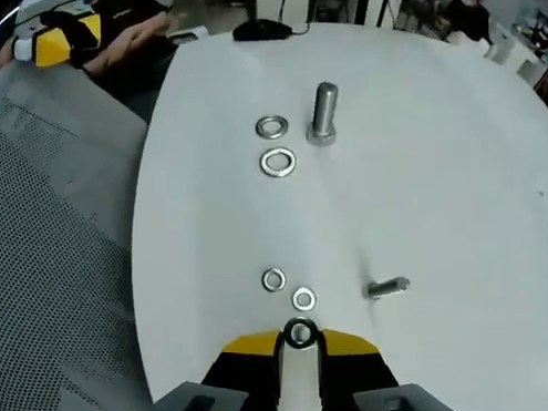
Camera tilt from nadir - 26 degrees
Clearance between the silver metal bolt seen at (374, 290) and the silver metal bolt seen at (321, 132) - 0.144 metres
